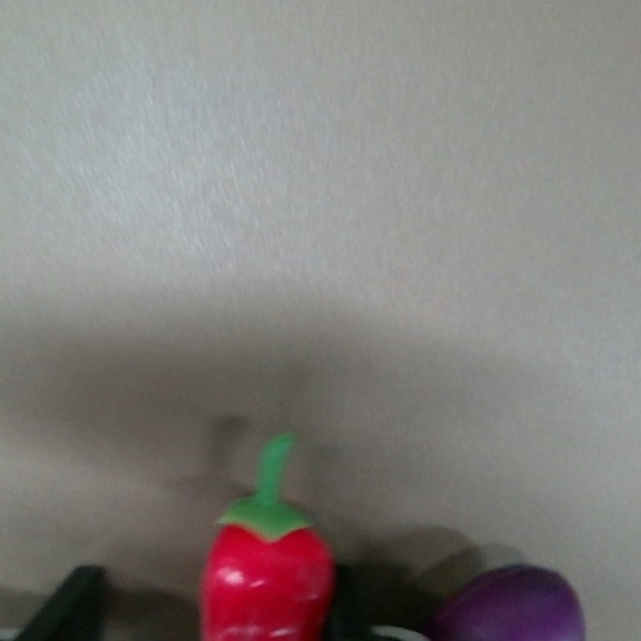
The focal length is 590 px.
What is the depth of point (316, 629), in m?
0.13
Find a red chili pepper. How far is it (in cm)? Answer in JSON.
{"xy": [266, 617], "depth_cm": 12.4}
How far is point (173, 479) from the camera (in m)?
0.15
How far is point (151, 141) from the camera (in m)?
0.13
